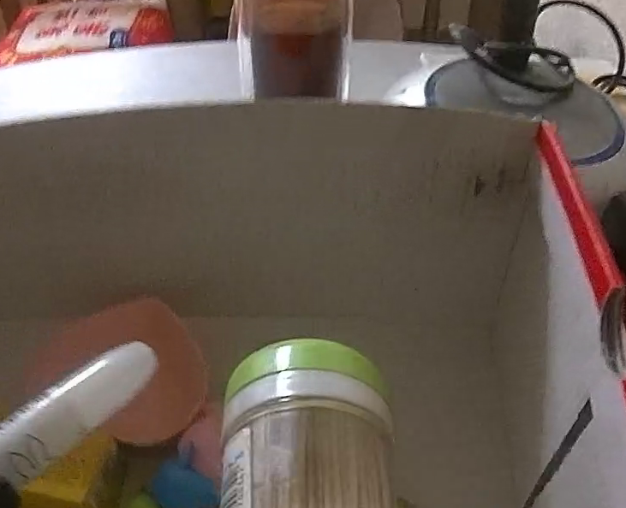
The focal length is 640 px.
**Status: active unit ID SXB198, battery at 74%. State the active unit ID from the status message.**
The active unit ID is SXB198.

**The spot at 426,274 closer than 19cm to the lens?**
no

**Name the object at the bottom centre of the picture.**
It is a clear container filled with thin wooden sticks that look like toothpicks.

**What's the depth to the open box at pixel 188,238? Answer in a sentence.**
By my estimate, the open box at pixel 188,238 is 26cm from the camera.

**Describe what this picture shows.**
An open cardboard box holds a lidded container of thin sticks, a white pen-like object and some colourful items, with a glass of dark liquid and a red package on the surface behind it.

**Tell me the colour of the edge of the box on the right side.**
The edge of the box on the right is red.

